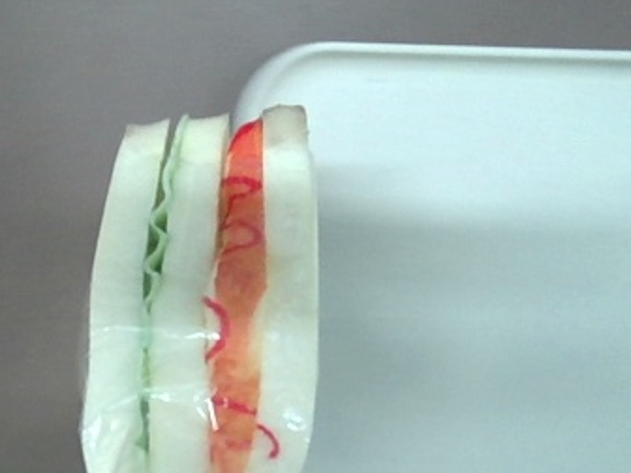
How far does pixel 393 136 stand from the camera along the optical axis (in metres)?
0.30

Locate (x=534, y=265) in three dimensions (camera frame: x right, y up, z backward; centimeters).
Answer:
(9.2, -1.3, -31.8)

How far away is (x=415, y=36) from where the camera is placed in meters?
0.30

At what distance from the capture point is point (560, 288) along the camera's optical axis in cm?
32.0

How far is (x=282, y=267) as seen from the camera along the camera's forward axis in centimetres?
14.9

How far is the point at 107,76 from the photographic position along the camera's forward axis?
29.7 centimetres

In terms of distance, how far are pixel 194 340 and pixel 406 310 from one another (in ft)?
0.64

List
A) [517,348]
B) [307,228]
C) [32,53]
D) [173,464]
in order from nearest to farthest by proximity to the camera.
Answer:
[173,464]
[307,228]
[32,53]
[517,348]

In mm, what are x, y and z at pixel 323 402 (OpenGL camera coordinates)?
(4, -76, -328)

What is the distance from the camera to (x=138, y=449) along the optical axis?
12.7 cm

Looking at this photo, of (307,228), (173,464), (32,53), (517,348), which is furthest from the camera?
(517,348)

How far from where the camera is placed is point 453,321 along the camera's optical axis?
0.32m

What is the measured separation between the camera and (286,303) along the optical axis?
0.14 metres

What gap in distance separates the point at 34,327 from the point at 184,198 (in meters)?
0.19

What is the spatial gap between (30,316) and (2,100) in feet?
0.31

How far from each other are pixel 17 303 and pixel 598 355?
0.26 m

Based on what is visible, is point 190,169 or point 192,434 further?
point 190,169

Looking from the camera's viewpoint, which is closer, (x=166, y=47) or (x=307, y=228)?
(x=307, y=228)

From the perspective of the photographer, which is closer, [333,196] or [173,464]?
[173,464]

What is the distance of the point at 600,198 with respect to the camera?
0.31 metres

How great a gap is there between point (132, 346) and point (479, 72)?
0.21 m

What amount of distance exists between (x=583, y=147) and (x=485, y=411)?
0.12 m

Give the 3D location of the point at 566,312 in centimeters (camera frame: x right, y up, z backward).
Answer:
(10.7, -3.3, -32.2)
